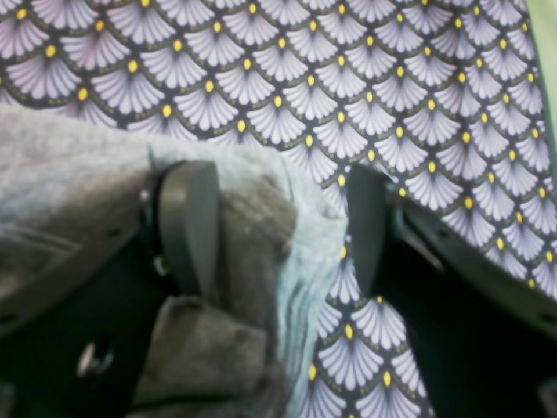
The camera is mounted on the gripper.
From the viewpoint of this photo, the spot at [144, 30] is 17.0 centimetres away.
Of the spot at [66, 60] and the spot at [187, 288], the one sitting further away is the spot at [66, 60].
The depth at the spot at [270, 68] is 18.4 centimetres.
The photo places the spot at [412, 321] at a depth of 8.2 centimetres.
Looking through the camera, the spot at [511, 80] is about 21.4 centimetres away.
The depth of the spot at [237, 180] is 12.5 centimetres.
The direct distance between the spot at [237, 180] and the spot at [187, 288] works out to 5.0 centimetres.
